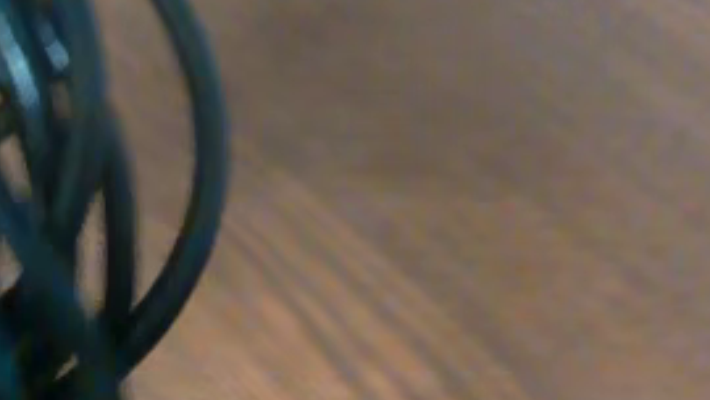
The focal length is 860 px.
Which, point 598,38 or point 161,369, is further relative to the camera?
point 598,38

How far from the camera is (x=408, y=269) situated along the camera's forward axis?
0.918ft

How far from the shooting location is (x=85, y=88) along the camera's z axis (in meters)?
0.126

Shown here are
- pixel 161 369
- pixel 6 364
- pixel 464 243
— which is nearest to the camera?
pixel 6 364

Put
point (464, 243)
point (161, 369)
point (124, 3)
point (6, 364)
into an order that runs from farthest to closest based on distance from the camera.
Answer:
point (124, 3), point (464, 243), point (161, 369), point (6, 364)

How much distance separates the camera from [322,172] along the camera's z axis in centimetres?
29.1

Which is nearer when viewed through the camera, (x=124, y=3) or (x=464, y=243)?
(x=464, y=243)

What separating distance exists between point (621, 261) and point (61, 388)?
194mm

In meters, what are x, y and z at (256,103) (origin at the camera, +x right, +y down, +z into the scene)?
(-0.035, -0.034, 0.300)

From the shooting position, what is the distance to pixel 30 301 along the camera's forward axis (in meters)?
0.131

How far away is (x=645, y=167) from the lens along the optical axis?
11.72 inches

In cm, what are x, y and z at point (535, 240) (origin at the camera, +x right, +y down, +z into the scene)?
(5.4, 1.2, 28.6)

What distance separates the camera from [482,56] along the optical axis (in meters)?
0.311

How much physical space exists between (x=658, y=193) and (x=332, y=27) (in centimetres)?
12.0

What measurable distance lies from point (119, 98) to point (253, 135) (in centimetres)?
5.1

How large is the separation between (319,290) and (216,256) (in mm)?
35

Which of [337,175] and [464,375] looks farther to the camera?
[337,175]

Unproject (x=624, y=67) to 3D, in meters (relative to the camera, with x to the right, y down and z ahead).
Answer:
(0.088, -0.045, 0.312)

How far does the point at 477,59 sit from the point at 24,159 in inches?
8.36

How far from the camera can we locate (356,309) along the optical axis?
274 millimetres

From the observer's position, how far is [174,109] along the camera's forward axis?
298 mm

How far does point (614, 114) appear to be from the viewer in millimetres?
305

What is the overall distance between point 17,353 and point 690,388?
0.670 ft
